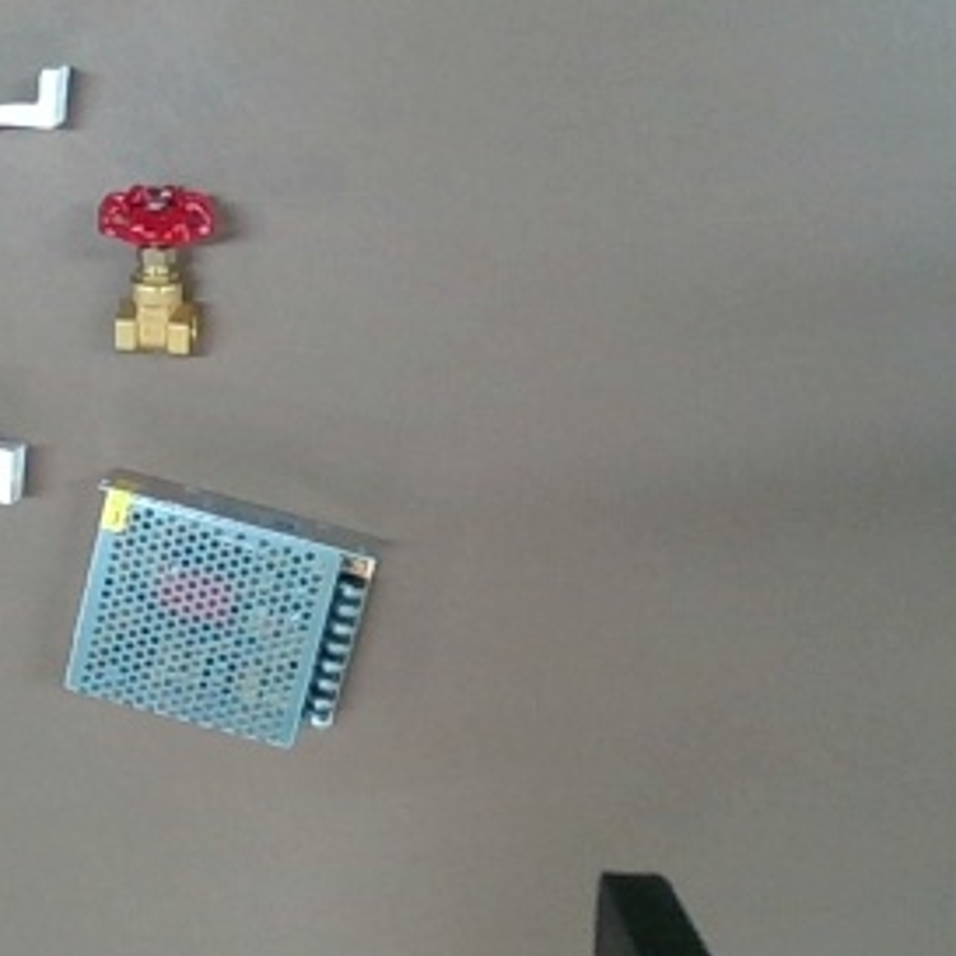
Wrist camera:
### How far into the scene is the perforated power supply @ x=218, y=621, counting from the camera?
0.620 m

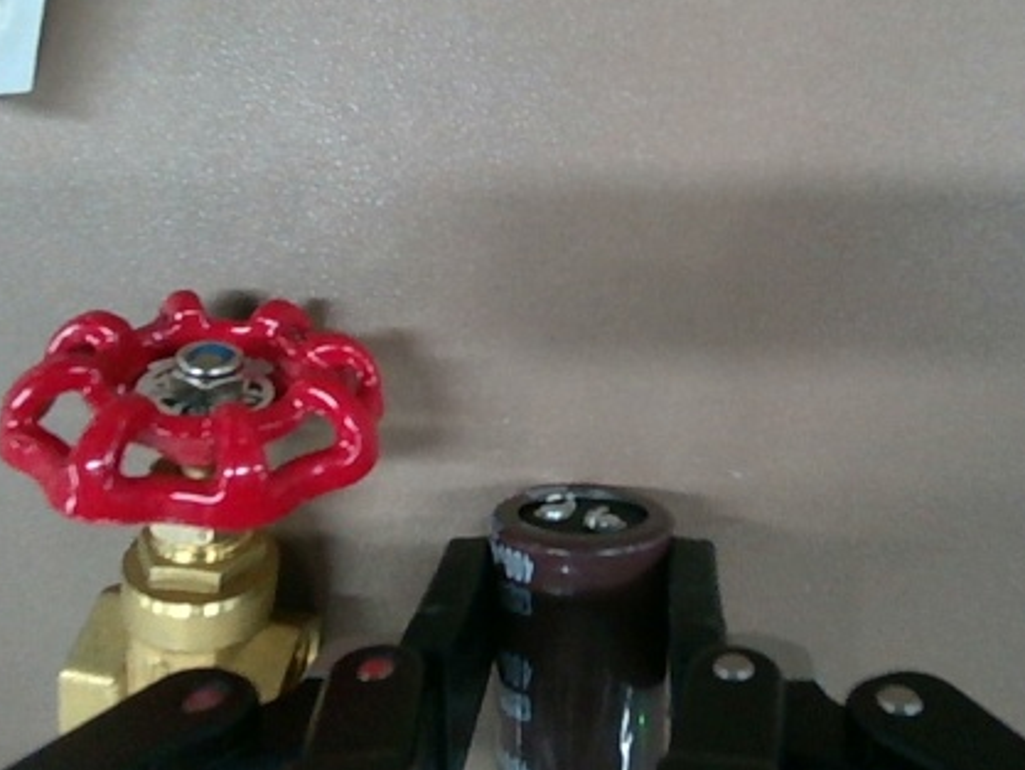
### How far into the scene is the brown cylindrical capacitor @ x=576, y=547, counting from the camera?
0.142 m

